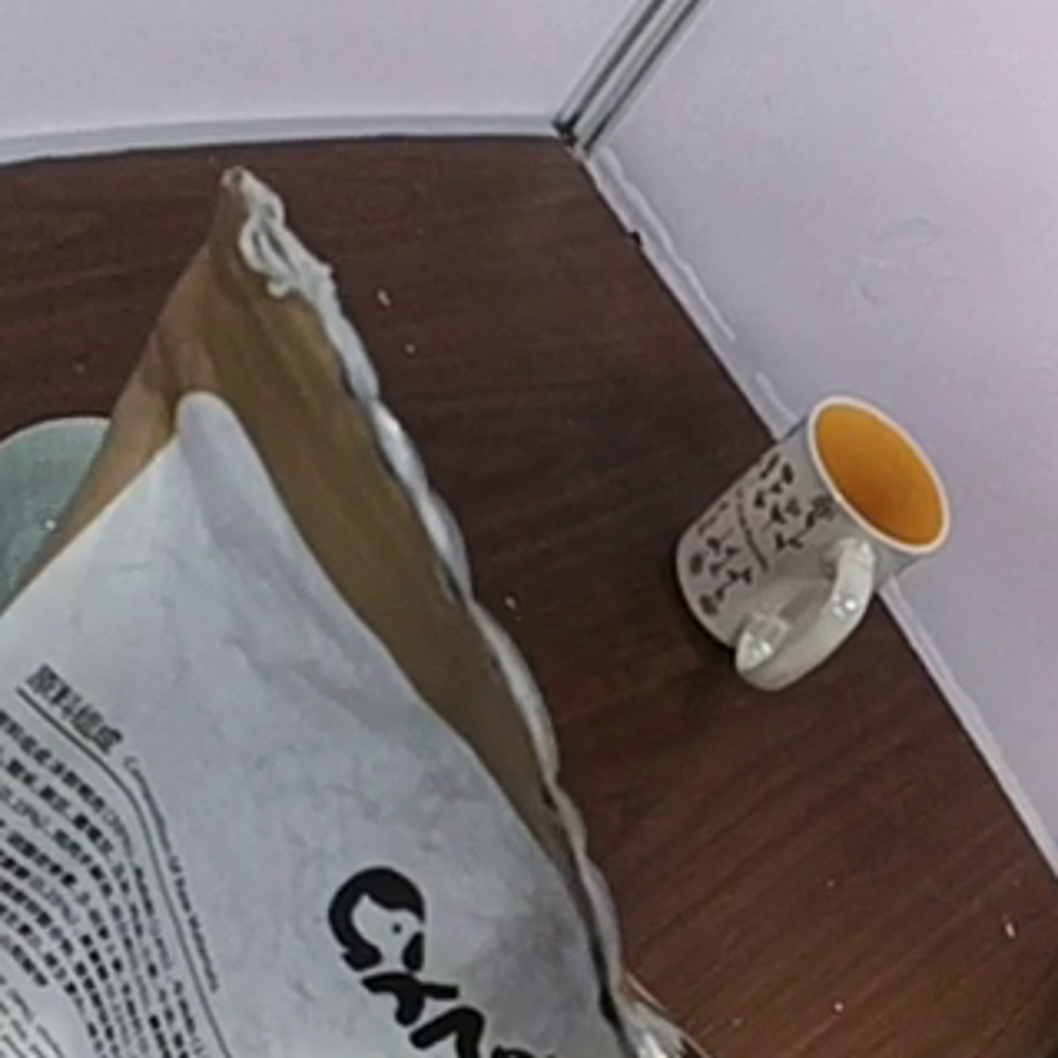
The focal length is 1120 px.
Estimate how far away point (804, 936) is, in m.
0.519
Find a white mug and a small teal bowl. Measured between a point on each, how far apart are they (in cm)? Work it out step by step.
White mug: pixel (784, 565), depth ≈ 51.9 cm
Small teal bowl: pixel (18, 485), depth ≈ 35.2 cm
Offset across the image ≈ 28.8 cm
Depth offset = 51.9 − 35.2 = 16.7 cm
Distance = √(offset across the image² + depth offset²) = √(28.8² + 16.7²) = 33.3 cm
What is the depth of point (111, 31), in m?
0.463
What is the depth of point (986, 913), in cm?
59.9
